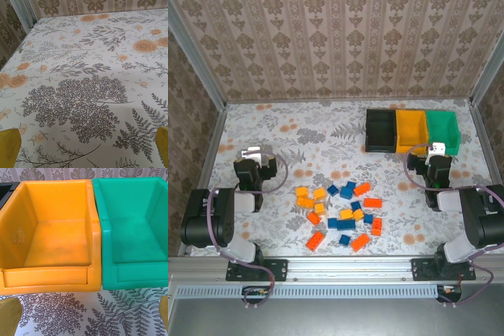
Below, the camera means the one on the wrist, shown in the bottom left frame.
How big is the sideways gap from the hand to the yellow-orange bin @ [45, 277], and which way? Centering the tool tip on the yellow-orange bin @ [45, 277] calls for a sideways translation of 47 mm to the left.
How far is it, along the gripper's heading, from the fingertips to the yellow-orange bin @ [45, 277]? The forward distance from the fingertips along the tool axis to the yellow-orange bin @ [45, 277] is 53 mm.
